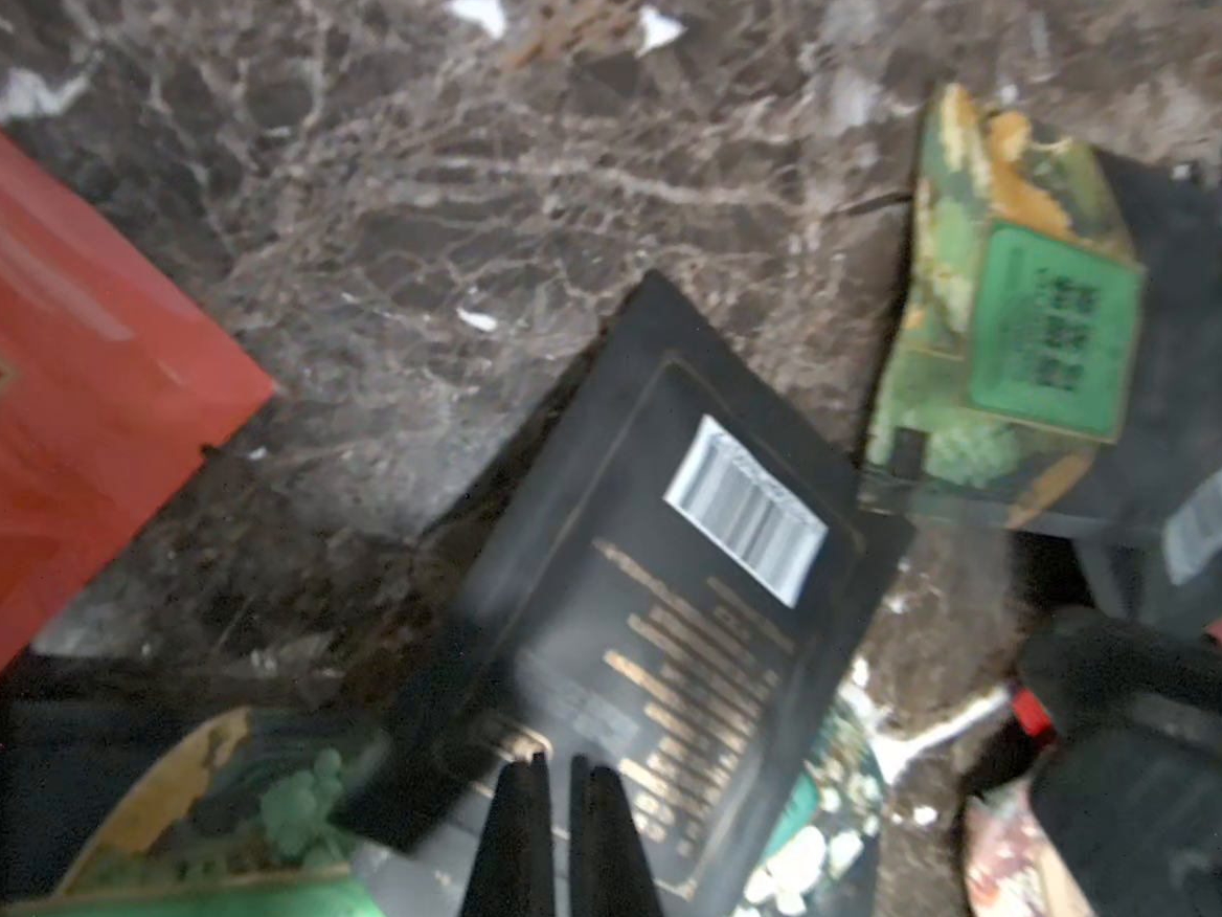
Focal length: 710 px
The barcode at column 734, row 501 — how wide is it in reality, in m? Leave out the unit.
0.016
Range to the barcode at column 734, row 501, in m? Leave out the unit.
0.125
